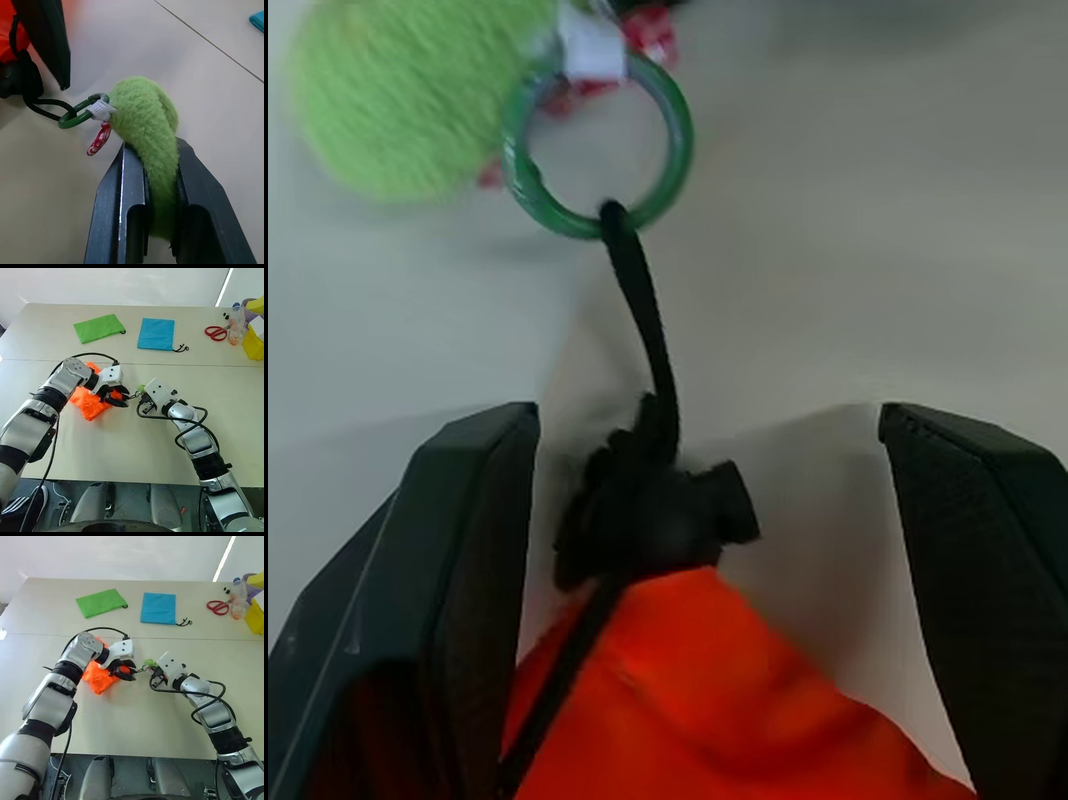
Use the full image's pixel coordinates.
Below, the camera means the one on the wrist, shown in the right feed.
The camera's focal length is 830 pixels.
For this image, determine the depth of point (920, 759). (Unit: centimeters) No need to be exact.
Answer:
10
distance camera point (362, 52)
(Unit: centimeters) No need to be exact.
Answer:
10
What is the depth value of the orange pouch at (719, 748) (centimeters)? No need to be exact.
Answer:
9
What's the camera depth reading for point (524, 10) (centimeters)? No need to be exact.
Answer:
10
